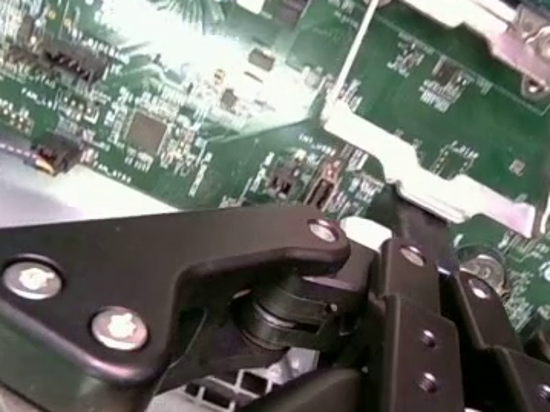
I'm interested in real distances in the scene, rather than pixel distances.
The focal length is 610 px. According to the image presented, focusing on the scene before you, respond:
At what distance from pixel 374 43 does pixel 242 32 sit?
3.9 centimetres

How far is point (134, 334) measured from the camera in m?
0.07

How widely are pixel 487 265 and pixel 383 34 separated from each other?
8.7 centimetres

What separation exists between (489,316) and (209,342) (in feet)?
0.17

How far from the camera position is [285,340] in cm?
11.1

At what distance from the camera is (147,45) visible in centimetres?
19.3

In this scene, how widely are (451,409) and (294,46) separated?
0.13 meters

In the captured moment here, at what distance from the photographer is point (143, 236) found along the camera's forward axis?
92 millimetres

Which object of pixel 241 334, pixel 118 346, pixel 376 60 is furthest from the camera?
pixel 376 60

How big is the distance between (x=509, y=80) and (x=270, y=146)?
0.08 meters

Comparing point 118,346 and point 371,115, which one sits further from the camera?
point 371,115

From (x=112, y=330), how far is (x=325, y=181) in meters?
0.13

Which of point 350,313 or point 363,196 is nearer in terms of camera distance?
point 350,313

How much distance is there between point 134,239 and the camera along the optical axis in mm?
91

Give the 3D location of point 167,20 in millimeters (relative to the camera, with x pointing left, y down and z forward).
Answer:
(31, -54, 189)

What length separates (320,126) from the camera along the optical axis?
197 mm

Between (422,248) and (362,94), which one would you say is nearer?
(422,248)

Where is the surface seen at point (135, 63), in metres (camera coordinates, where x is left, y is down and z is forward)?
(0.042, -0.043, 0.197)

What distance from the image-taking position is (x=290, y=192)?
0.21 m

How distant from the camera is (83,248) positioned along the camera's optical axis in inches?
3.32

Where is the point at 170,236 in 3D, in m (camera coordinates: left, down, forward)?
(0.015, 0.005, 0.095)

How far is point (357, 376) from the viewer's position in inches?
3.39

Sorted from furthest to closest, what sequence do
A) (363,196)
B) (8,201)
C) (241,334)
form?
(8,201) > (363,196) > (241,334)
